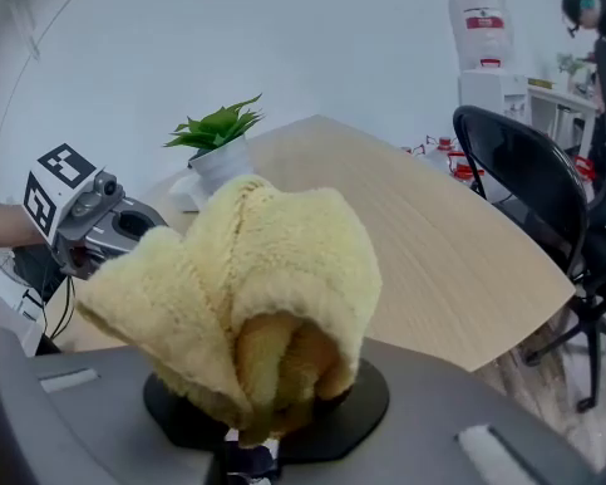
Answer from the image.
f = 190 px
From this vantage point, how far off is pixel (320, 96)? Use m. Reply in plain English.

The range from the camera to pixel (320, 96) is 0.755 metres.

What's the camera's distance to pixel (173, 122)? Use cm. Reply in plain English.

Pixel (173, 122) is at a depth of 70.3 centimetres.

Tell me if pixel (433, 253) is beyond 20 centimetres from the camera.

no

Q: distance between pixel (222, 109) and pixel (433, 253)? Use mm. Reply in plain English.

In the real scene, pixel (222, 109) and pixel (433, 253) are separated by 281 millimetres, point to point.

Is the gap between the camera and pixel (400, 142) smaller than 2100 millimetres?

yes

